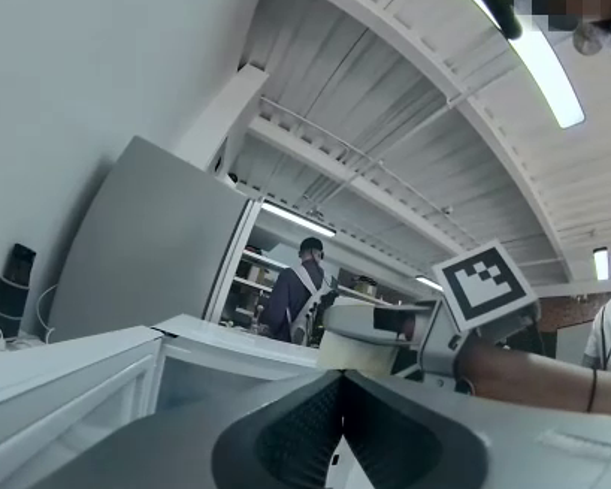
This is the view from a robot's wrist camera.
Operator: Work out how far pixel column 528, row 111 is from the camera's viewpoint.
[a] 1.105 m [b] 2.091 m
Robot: [a] 1.105 m
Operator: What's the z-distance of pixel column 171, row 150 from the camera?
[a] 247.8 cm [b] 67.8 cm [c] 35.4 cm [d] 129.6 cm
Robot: [d] 129.6 cm
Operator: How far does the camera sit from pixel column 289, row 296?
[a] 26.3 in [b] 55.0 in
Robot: [b] 55.0 in
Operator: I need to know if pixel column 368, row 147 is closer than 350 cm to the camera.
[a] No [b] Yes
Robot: [b] Yes
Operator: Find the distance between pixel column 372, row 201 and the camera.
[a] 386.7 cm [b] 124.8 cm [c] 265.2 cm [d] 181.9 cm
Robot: [c] 265.2 cm
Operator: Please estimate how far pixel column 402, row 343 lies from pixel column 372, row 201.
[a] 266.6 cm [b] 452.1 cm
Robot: [a] 266.6 cm
